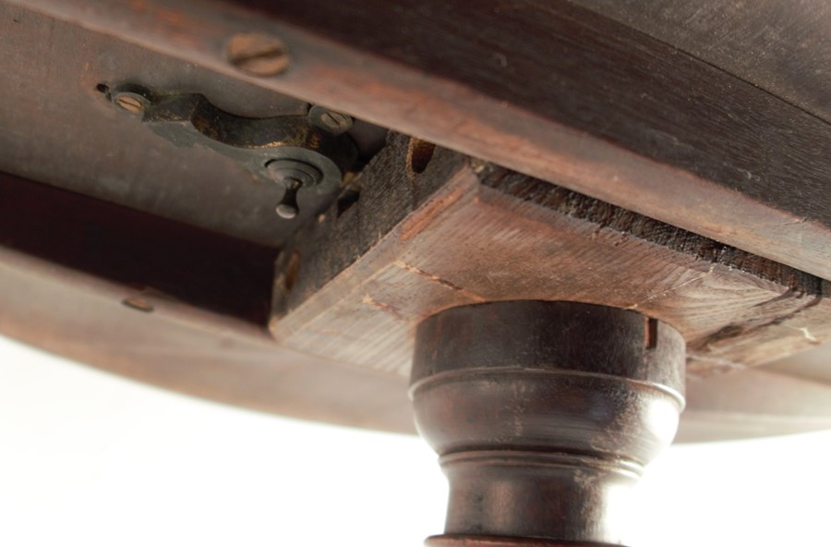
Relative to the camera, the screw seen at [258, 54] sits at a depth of 23 cm.
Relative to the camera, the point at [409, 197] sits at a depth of 29 cm.
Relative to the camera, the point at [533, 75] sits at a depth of 25 cm.
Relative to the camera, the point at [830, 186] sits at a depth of 28 cm.
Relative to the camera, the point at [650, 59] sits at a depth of 27 cm.
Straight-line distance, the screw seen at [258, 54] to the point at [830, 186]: 13 cm.
